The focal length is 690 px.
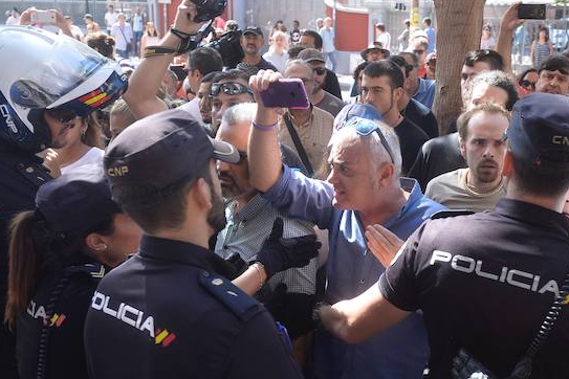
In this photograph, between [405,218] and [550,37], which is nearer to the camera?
[405,218]

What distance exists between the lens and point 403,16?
2320cm

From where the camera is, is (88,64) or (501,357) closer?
(501,357)

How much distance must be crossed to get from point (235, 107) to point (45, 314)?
4.87ft

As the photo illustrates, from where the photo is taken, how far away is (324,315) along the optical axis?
2523 millimetres

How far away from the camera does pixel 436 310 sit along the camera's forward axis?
83.5 inches

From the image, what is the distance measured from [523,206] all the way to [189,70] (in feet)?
17.4

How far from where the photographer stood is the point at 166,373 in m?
1.68

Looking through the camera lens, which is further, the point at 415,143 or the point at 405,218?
the point at 415,143

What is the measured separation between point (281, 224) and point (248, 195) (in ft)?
0.70

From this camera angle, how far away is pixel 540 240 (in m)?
1.95

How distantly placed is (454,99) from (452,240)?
460 cm

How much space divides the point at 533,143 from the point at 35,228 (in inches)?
60.4

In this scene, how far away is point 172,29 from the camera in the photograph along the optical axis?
372cm

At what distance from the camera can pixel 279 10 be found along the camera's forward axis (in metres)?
28.3

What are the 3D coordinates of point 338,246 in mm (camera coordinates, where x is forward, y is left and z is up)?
(2971, -237, -247)

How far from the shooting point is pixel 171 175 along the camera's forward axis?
5.86 ft

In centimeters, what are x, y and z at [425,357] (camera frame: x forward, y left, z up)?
(275, -58, -69)

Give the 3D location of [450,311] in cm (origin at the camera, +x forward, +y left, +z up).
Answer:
(207, -51, -38)

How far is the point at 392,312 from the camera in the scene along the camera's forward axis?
2302 millimetres

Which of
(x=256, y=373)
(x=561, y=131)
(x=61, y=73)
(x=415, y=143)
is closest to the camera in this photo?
(x=256, y=373)

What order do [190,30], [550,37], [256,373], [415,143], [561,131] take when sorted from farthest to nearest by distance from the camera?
[550,37] > [415,143] > [190,30] > [561,131] > [256,373]

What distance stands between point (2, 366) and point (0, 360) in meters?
0.03
